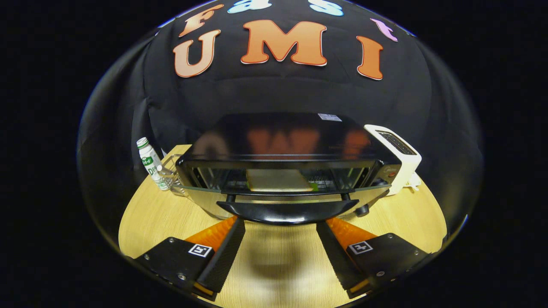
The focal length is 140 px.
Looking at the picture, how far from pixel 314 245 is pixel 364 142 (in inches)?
9.15

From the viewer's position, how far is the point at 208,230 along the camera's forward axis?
0.099 m

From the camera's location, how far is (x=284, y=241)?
23.0cm

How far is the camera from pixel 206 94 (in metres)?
0.521

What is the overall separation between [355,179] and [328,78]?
19.29 inches

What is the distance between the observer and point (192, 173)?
6.60 inches

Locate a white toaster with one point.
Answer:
(408,167)

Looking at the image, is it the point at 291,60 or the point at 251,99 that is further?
the point at 251,99

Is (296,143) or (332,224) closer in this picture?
(332,224)

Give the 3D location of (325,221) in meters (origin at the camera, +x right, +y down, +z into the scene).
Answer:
(0.046, 0.070, 0.119)

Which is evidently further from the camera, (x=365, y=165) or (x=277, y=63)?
(x=277, y=63)

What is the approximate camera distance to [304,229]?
0.830 feet

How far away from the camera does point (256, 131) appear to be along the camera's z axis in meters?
0.206

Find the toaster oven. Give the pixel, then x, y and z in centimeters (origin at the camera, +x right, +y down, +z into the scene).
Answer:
(284,147), at (0.8, -1.7, 16.9)

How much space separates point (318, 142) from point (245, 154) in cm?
9.7

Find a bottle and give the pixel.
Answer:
[150,163]

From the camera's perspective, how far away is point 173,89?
1.634 ft

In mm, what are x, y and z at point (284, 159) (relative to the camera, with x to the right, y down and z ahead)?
(7, 0, 149)

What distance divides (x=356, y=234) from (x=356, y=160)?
103 mm

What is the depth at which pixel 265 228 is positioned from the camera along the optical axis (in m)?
0.257
